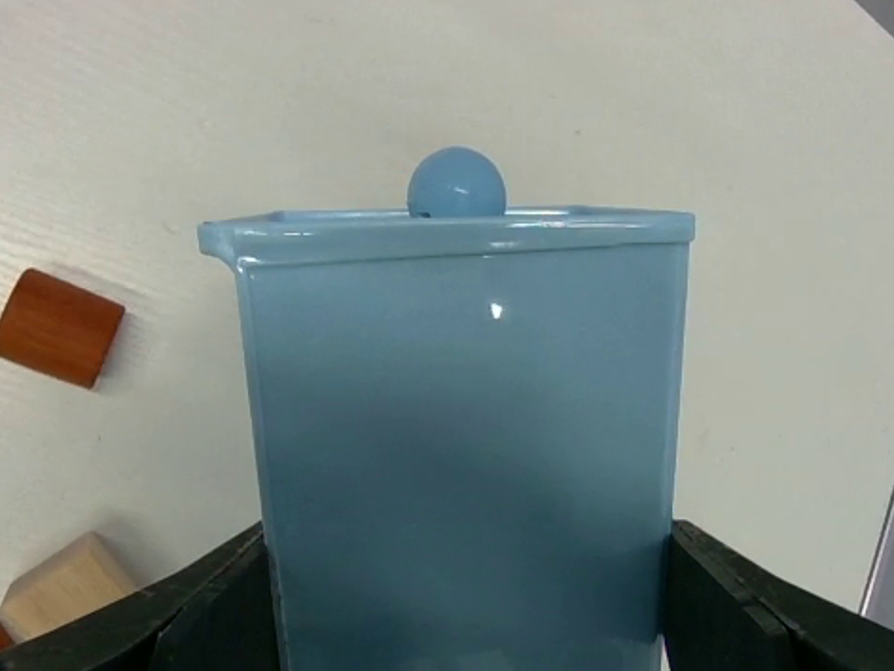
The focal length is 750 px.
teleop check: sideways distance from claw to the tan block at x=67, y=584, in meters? Around 0.124 m left.
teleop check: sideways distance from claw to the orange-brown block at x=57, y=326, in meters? Around 0.129 m left.
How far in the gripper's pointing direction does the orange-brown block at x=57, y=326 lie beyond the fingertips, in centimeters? About 9.0 cm, forward only.
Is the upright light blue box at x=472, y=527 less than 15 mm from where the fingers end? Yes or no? no
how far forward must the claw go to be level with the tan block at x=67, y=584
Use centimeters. That'd be 2.9 cm.
